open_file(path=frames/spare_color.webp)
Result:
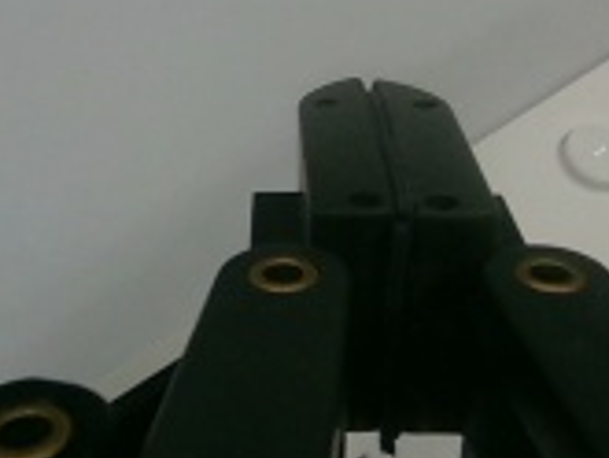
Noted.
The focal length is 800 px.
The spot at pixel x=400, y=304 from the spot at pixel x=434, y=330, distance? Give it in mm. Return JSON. {"result_mm": 5}
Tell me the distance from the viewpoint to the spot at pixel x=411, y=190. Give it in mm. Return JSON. {"result_mm": 87}
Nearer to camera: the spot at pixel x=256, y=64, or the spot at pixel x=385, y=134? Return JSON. {"result": "spot at pixel x=385, y=134"}
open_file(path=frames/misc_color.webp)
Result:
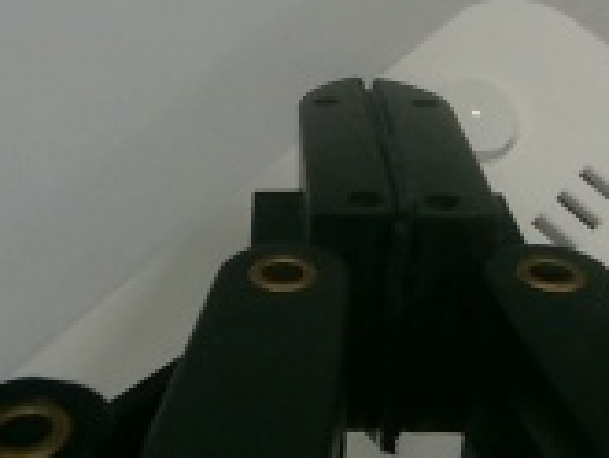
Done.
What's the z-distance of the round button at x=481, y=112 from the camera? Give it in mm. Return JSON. {"result_mm": 134}
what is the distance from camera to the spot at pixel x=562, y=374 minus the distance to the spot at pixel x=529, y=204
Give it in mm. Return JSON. {"result_mm": -65}
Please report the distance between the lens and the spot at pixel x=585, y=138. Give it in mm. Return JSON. {"result_mm": 135}
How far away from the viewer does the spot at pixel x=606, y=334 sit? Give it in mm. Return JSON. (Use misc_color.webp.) {"result_mm": 69}
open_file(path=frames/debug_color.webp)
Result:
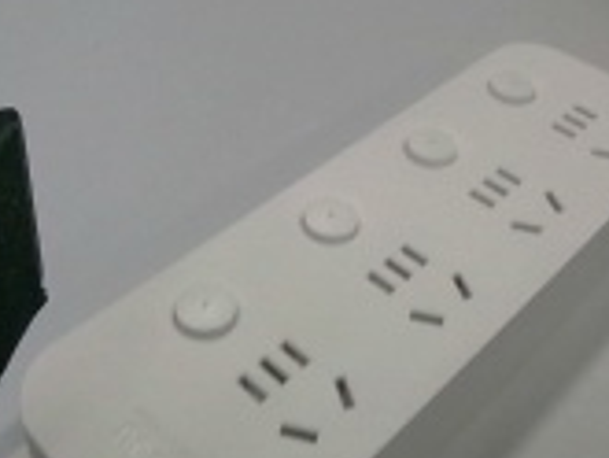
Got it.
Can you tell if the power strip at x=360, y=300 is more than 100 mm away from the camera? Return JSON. {"result": true}
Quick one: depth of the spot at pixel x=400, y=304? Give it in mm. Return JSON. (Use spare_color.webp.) {"result_mm": 85}
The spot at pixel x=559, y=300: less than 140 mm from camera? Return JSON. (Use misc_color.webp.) {"result": true}
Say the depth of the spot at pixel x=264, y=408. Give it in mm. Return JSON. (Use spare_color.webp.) {"result_mm": 62}
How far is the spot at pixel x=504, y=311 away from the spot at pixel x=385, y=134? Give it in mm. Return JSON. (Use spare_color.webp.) {"result_mm": 35}
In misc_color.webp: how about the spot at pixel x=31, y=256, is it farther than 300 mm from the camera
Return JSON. {"result": false}
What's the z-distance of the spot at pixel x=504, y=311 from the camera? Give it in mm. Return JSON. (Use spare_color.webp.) {"result_mm": 72}
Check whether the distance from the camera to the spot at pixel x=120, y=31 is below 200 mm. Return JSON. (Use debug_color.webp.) {"result": false}
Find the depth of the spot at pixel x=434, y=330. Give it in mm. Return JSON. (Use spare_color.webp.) {"result_mm": 86}
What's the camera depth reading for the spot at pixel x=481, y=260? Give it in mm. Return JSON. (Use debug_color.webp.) {"result_mm": 202}
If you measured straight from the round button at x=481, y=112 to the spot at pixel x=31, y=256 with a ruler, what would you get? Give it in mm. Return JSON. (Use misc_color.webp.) {"result_mm": 87}
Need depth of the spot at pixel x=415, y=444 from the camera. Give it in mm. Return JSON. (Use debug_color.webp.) {"result_mm": 181}
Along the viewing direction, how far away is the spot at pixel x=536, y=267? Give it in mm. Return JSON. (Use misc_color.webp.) {"result_mm": 79}
